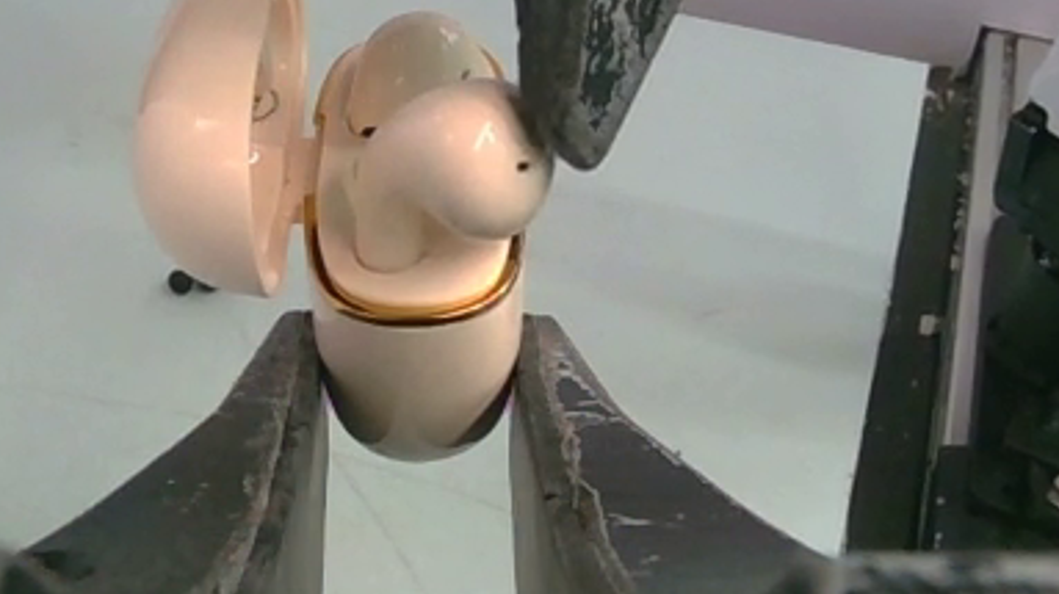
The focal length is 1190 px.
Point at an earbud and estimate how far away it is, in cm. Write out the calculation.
Location: (454, 169)
Endpoints: (419, 95), (461, 235)
Span in pixels = √((461 - 419)² + (235 - 95)²) = 146 px
Actual span ≈ 1.3 cm
Distance from the camera = focal length × actual span / span in pixels = 1190 × 1.3 / 146 = 10.6 cm
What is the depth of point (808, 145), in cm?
68.9
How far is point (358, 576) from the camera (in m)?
0.46
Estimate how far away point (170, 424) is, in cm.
51.8
